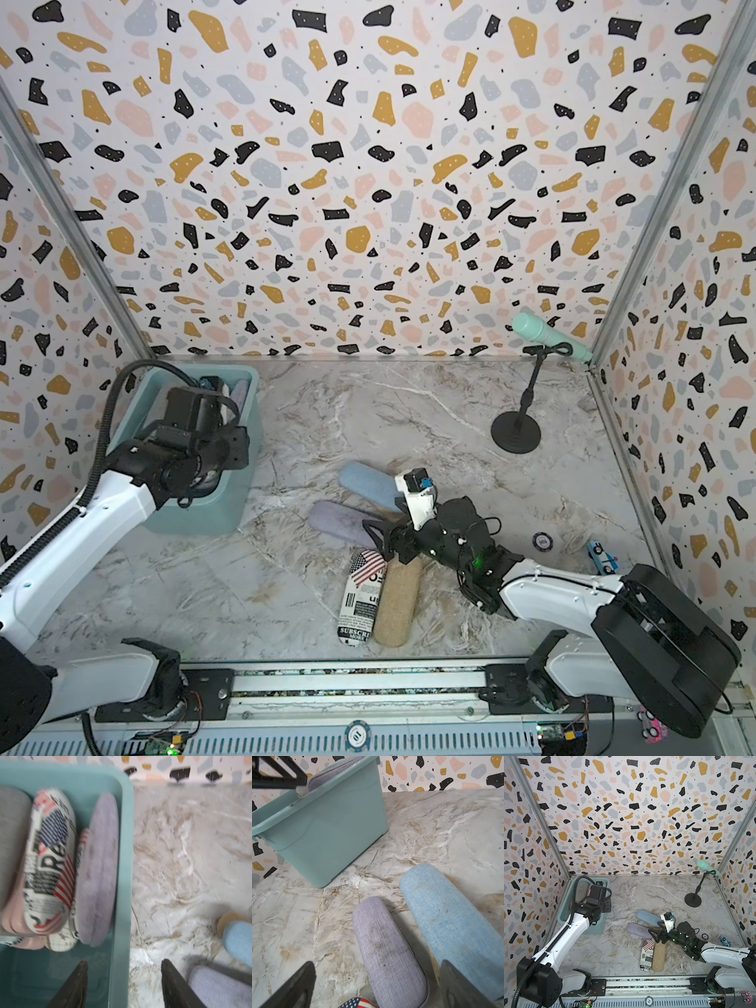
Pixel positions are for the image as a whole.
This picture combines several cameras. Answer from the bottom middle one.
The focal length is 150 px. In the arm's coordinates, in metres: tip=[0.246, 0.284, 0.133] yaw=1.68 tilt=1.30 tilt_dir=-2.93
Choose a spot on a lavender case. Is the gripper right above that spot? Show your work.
Lavender case: at (388, 954)
Where the gripper would land: (406, 1001)
Error right in the picture ≈ -0.015 m
Error up in the picture ≈ 0.042 m
Picture right, in the arm's axes = (cos(yaw), sin(yaw)) = (cos(1.68), sin(1.68)) = (-0.109, 0.994)
Picture up, in the arm's axes = (-sin(yaw), cos(yaw)) = (-0.994, -0.109)
Move = error right × picture right + error up × picture up = -0.015 × (-0.109, 0.994) + 0.042 × (-0.994, -0.109) = (-0.040, -0.019) m
New position = tip + move = (0.246, 0.284) + (-0.040, -0.019) = (0.206, 0.265) m
Length of the move = √((-0.040)² + (-0.019)²) = 0.044 m
Lined up (within 0.02 m)? 0.044 ≥ 0.02, so no
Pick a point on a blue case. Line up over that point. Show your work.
Blue case: at (455, 926)
Where the gripper would land: (406, 1001)
Error right in the picture ≈ 0.063 m
Error up in the picture ≈ 0.046 m
Picture right, in the arm's axes = (cos(yaw), sin(yaw)) = (cos(1.68), sin(1.68)) = (-0.109, 0.994)
Picture up, in the arm's axes = (-sin(yaw), cos(yaw)) = (-0.994, -0.109)
Move = error right × picture right + error up × picture up = 0.063 × (-0.109, 0.994) + 0.046 × (-0.994, -0.109) = (-0.053, 0.058) m
New position = tip + move = (0.246, 0.284) + (-0.053, 0.058) = (0.193, 0.342) m
Length of the move = √((-0.053)² + 0.058²) = 0.079 m
Lined up before moving (within 0.02 m)? 0.079 ≥ 0.02, so no
